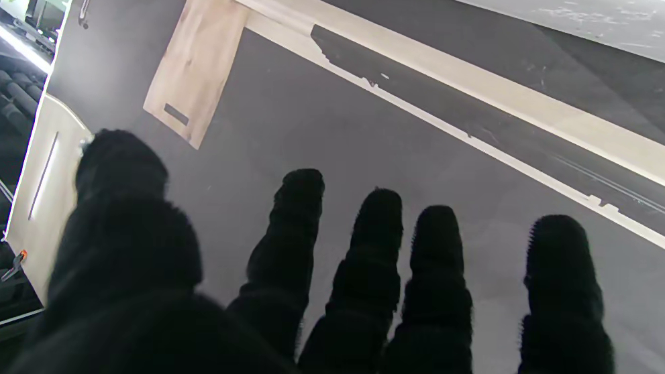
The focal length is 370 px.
Operator: Tell me how far into the scene pixel <164, 40> sits, measured from the camera. Use centimetres. A rough figure will do.
Robot: 75
Operator: Tell me how far into the scene pixel <648, 259> sits, measured from the camera. Use centimetres. A rough figure will do.
Robot: 42
Operator: Tell me how far into the scene pixel <221, 71> sits, measured from the camera. Use centimetres. A rough figure will do.
Robot: 68
Operator: Tell me how far into the scene pixel <3, 289> sits, measured from the camera. Use centimetres. A rough figure will do.
Robot: 120
